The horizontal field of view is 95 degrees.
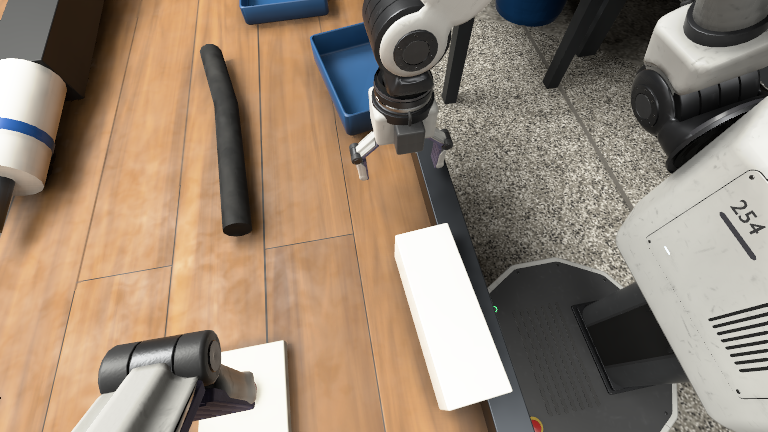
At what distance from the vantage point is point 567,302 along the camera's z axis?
1052 millimetres

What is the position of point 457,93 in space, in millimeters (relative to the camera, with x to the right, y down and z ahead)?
(359, -598, 1727)

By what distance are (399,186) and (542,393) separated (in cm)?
75.5

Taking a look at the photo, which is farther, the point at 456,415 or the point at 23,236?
the point at 23,236

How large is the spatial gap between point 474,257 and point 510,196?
3.784ft

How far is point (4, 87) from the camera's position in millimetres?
538

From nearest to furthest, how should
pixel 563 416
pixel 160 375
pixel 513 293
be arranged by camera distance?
pixel 160 375 < pixel 563 416 < pixel 513 293

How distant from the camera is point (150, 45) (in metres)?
0.730

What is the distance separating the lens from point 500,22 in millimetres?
2079

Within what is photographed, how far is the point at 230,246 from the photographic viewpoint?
0.515 meters

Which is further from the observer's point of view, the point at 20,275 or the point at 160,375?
the point at 20,275

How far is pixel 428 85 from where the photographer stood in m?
0.346

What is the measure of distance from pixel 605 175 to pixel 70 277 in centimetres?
179.7

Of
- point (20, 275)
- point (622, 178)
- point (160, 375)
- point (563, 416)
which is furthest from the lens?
point (622, 178)

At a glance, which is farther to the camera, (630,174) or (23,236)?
(630,174)

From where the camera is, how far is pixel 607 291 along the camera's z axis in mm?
1065

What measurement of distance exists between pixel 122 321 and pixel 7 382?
138mm

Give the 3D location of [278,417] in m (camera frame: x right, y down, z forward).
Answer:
(-0.119, 0.227, 0.399)

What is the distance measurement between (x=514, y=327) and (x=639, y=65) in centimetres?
173.3

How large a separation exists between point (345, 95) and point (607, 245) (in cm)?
127.2

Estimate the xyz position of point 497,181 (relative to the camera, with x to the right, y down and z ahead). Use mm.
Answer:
(500, -152, 1559)

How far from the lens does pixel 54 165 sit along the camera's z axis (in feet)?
1.932

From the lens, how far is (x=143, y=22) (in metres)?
0.766
